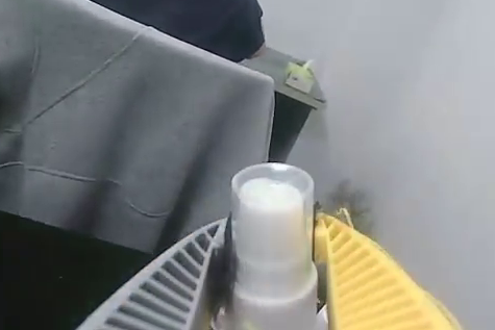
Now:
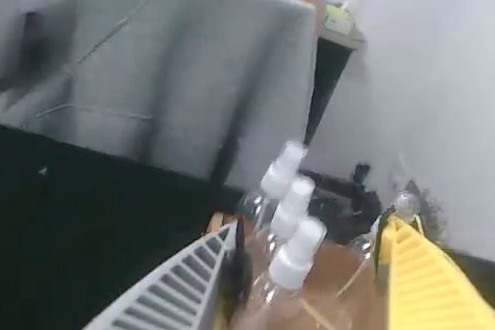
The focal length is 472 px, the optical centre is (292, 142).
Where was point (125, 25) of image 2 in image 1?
[81, 88]
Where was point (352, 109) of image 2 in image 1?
[310, 166]
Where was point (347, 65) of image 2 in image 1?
[307, 122]
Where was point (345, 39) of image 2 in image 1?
[306, 97]
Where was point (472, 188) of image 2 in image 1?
[423, 254]
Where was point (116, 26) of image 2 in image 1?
[71, 88]
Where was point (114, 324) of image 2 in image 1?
on the gripper
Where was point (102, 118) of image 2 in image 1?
[49, 178]
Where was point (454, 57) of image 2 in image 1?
[408, 124]
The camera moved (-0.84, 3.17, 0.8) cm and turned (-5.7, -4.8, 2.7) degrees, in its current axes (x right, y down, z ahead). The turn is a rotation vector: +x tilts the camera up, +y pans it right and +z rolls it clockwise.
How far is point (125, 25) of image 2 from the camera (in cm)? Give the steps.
Same point in image 1: (81, 88)
Lens distortion: small
Corrected for the turn = (81, 88) rotated by (5.7, 4.8, -2.7) degrees = (121, 51)
Disparity in y = 51 − 25 = 26 px
Pixels from centre = 51 − 142 = -91 px
Depth = (focal length × move down − pixels from centre × move ahead) / disparity = (472 × 3.17 − (-91) × 0.8) / 26 = (1496.24 − (-72.8)) / 26 = 1569.04 / 26 = 60.3 cm
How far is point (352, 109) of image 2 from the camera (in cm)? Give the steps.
Same point in image 1: (310, 166)
Lens distortion: small
Corrected for the turn = (310, 166) rotated by (5.7, 4.8, -2.7) degrees = (350, 117)
Disparity in y = 117 − 109 = 8 px, too small to triangulate
Depth ≈ 182.7 cm
